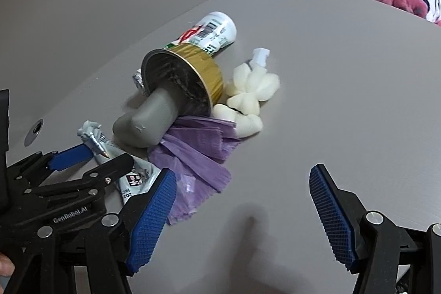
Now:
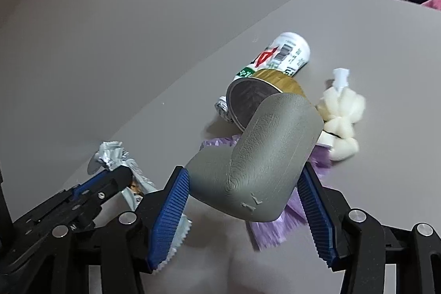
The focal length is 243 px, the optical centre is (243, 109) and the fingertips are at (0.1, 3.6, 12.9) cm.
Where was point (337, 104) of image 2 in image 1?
[245, 80]
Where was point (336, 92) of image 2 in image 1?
[249, 69]
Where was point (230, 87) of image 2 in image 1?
[145, 59]
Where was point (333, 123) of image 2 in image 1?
[236, 99]
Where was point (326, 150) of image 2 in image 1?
[232, 128]
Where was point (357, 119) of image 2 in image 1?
[266, 97]
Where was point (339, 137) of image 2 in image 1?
[241, 112]
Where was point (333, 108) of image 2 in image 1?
[239, 84]
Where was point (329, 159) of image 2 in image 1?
[235, 136]
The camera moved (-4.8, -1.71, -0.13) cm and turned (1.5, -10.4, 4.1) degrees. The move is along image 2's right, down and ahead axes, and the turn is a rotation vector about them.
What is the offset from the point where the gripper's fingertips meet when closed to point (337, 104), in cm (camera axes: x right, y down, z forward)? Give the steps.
Same point in image 1: (245, 80)
Lens distortion: too large to triangulate
Estimated depth ≈ 21.2 cm
Right of the camera ≈ 8.7 cm
Down from the camera ≈ -0.5 cm
From the fingertips = (right, down, depth) - fingertips = (8.7, -0.5, 21.2) - (0.1, 3.6, 12.9) = (8.6, -4.1, 8.3) cm
Would closing now pinch that exact spot? no
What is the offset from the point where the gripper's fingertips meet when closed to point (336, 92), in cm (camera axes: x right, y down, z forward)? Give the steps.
Same point in image 1: (249, 69)
Lens distortion: too large to triangulate
Estimated depth ≈ 22.0 cm
Right of the camera ≈ 8.9 cm
Down from the camera ≈ -1.6 cm
From the fingertips = (right, down, depth) - fingertips = (8.9, -1.6, 22.0) - (0.1, 3.6, 12.9) = (8.8, -5.2, 9.1) cm
Would closing now pinch that exact spot? no
